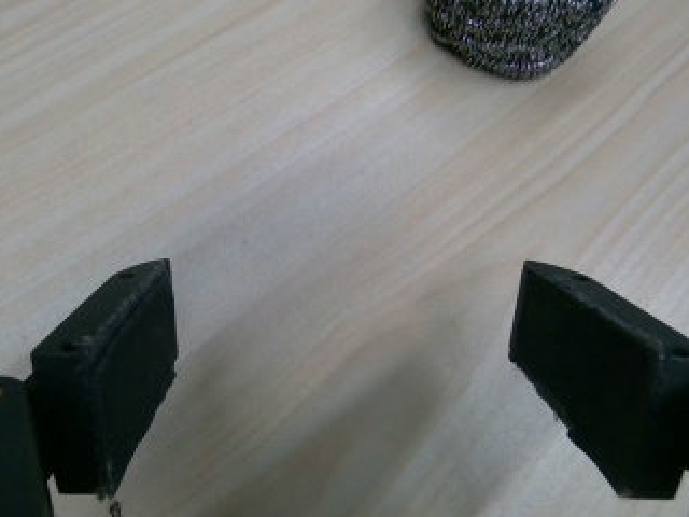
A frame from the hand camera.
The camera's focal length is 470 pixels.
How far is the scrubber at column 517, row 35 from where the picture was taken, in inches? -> 5.7 in
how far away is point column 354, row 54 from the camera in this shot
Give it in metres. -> 0.159 m
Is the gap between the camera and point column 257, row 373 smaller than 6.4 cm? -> no
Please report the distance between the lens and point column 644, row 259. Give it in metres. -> 0.145 m
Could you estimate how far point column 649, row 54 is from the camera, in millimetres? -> 177 mm
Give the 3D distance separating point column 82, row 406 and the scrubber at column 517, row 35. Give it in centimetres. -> 14.8 cm
